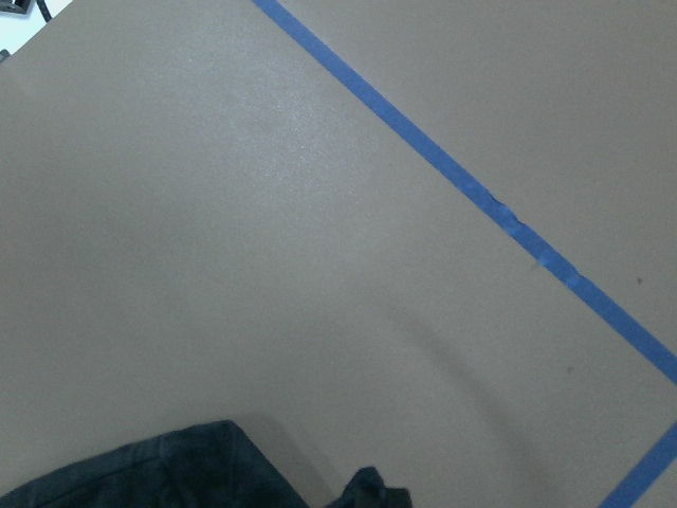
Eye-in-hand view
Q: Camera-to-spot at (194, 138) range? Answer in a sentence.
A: In this image, the depth of the spot at (194, 138) is roughly 28 cm.
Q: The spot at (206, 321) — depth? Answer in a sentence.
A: The estimated depth of the spot at (206, 321) from the camera is 26 cm.
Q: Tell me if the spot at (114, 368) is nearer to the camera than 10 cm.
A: No
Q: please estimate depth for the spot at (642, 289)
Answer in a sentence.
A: The camera sees the spot at (642, 289) at a depth of 24 cm.
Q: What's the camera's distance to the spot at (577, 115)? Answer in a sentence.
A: The camera is separated from the spot at (577, 115) by 26 cm.
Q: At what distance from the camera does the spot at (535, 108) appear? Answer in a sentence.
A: Relative to the camera, the spot at (535, 108) sits at a depth of 26 cm.
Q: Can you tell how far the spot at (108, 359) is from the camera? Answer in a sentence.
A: In this image, the depth of the spot at (108, 359) is roughly 26 cm.
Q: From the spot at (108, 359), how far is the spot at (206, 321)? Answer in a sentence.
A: Measured point to point, the spot at (108, 359) and the spot at (206, 321) are 6 cm apart.
